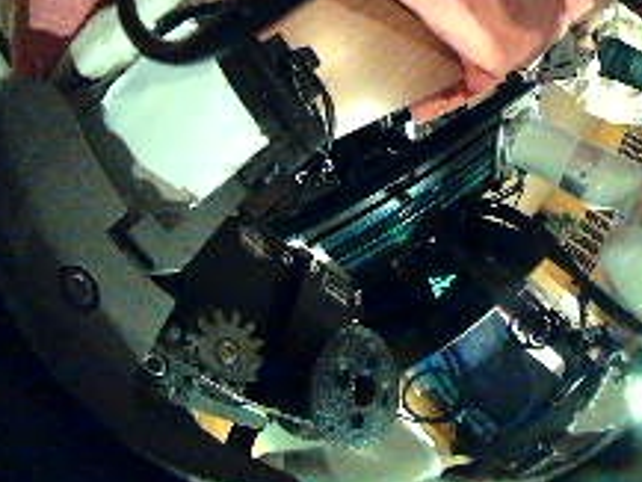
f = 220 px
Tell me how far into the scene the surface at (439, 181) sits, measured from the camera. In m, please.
0.298 m
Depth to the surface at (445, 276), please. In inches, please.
16.1 in
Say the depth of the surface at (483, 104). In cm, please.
24.5 cm
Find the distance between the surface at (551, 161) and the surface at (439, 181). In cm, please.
18.8 cm
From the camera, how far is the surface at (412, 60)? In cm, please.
10.6 cm
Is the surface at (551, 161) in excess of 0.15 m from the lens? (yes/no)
yes
